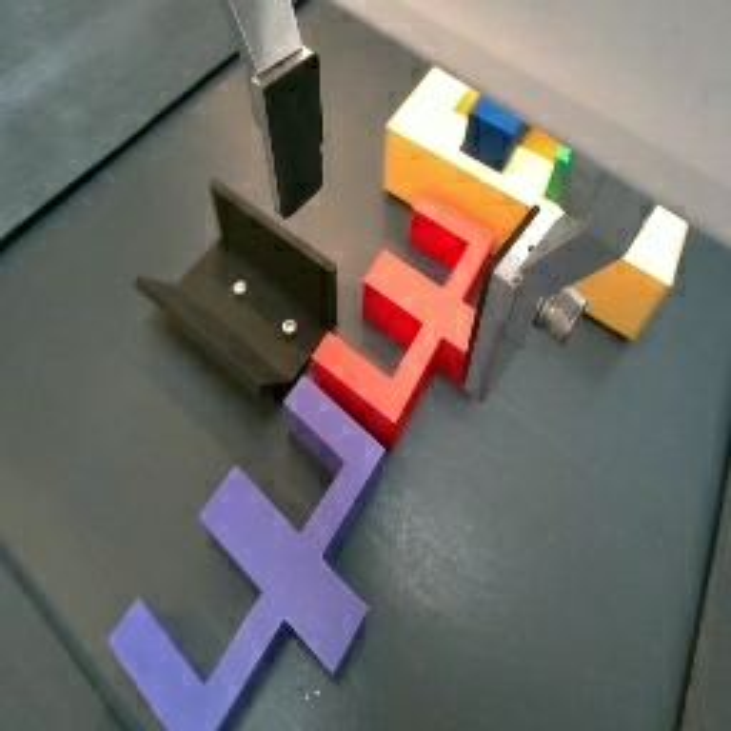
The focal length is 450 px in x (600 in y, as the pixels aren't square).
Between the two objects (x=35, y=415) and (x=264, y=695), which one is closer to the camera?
(x=264, y=695)

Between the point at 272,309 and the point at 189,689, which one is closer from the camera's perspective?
the point at 189,689

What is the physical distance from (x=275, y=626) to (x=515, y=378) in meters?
0.214

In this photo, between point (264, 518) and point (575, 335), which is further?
point (575, 335)

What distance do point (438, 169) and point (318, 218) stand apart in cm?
11.0

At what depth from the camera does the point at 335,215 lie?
404mm

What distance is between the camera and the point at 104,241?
385mm

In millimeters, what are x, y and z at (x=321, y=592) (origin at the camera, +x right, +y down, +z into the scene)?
(-20, 92, 239)

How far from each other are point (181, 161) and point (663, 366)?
0.444 metres

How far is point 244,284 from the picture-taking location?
35.1 centimetres

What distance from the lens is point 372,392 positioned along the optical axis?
0.291 m

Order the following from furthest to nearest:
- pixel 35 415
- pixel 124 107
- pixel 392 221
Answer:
pixel 124 107 → pixel 392 221 → pixel 35 415

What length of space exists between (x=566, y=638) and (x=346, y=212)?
0.299 m

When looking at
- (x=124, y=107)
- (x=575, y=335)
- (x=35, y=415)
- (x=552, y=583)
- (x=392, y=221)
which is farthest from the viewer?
(x=124, y=107)

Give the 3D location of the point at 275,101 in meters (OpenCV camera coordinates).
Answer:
(-0.024, -0.059, 0.132)

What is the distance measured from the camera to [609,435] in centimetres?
31.6

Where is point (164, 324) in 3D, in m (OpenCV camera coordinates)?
(-0.152, -0.024, 0.349)

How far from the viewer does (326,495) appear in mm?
262

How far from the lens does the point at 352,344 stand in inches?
13.56

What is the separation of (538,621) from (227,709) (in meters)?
0.178

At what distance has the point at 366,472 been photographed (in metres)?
0.268

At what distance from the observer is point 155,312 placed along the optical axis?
35.4 centimetres
